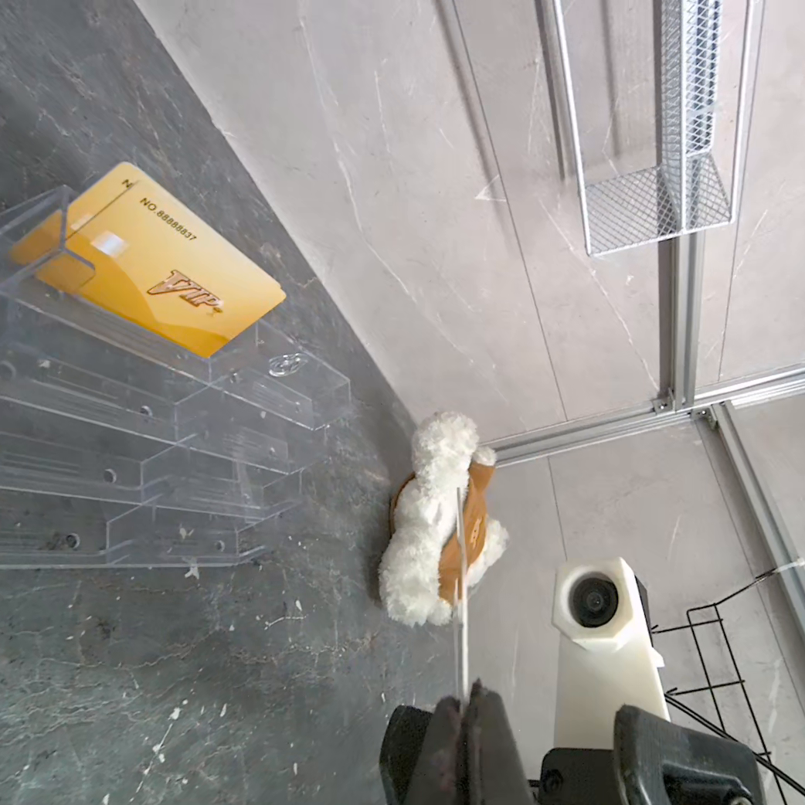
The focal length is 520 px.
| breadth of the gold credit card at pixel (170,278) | 51 mm |
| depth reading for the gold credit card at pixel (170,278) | 222 mm |
